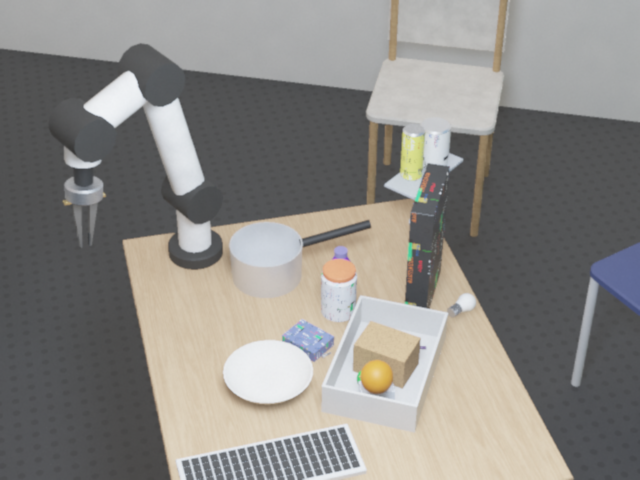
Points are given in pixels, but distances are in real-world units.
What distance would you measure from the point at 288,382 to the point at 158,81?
2.279 ft

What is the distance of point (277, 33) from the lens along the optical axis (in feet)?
16.900

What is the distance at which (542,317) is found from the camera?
409.5 cm

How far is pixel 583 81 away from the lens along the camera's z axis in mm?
4991

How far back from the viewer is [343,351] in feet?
8.749

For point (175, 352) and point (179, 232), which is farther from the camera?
point (179, 232)

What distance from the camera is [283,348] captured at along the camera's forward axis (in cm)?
269.3

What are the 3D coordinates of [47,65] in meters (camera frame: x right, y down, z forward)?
(-1.185, -0.759, 5.375)

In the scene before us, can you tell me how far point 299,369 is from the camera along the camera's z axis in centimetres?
266.2

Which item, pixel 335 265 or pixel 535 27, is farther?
pixel 535 27

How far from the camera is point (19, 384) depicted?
12.569 feet

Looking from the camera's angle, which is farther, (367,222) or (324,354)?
(367,222)

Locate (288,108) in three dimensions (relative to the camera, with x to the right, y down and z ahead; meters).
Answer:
(-0.130, -0.544, 5.111)

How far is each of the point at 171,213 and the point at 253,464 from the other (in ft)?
7.202

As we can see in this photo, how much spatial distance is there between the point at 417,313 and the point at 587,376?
1322 millimetres

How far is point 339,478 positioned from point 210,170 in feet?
8.120

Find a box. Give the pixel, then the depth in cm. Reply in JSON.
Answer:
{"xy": [426, 236], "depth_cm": 265.5}

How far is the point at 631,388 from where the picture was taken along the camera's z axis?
151.03 inches
